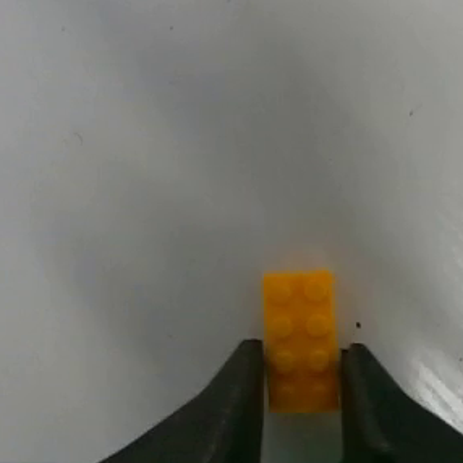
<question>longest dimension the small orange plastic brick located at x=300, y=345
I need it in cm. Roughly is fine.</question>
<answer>Measured along its longest side, the small orange plastic brick located at x=300, y=345 is about 3 centimeters.</answer>
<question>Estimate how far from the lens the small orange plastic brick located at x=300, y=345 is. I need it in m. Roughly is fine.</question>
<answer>The small orange plastic brick located at x=300, y=345 sits 0.14 meters from the camera.</answer>
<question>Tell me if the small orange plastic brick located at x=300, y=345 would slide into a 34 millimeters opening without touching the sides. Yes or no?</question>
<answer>yes</answer>
